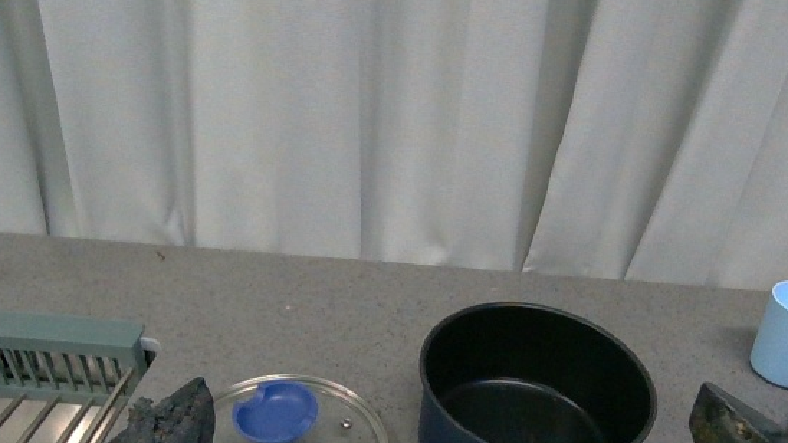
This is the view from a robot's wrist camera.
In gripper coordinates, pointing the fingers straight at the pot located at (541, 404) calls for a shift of 0.118 metres to the right and 0.266 metres down.
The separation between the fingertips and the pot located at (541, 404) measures 0.422 metres.
